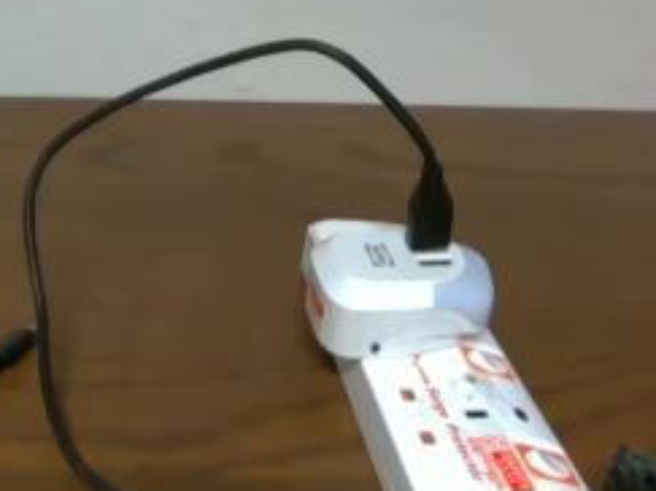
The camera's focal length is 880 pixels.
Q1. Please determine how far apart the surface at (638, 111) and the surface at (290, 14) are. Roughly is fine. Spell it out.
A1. Twenty-seven centimetres

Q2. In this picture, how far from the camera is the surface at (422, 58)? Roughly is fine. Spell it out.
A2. Sixty-three centimetres

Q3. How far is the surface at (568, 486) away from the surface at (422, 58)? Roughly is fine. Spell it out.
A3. Thirty-nine centimetres

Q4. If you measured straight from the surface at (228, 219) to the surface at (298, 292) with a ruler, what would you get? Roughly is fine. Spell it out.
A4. Seven centimetres

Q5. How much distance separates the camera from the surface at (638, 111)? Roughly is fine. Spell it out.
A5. Sixty-nine centimetres

